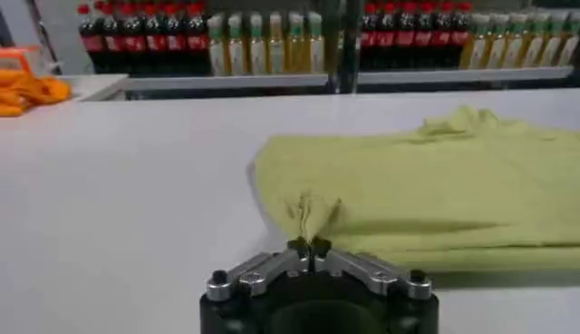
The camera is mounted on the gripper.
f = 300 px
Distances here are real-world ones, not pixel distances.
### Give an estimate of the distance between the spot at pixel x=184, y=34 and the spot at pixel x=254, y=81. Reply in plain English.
The vector from the spot at pixel x=184, y=34 to the spot at pixel x=254, y=81 has a length of 28.5 cm.

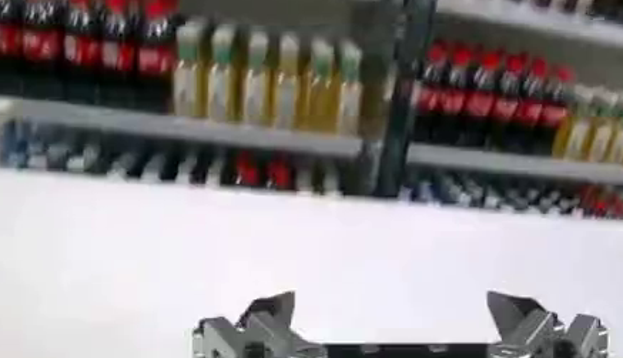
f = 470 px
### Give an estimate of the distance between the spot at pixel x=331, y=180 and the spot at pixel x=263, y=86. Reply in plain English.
The vector from the spot at pixel x=331, y=180 to the spot at pixel x=263, y=86 has a length of 32.1 cm.

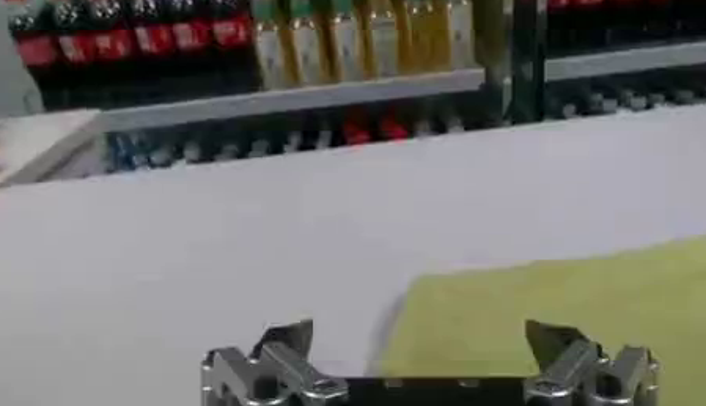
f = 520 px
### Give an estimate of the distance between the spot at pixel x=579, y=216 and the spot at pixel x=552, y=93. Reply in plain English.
The vector from the spot at pixel x=579, y=216 to the spot at pixel x=552, y=93 has a length of 95.2 cm.

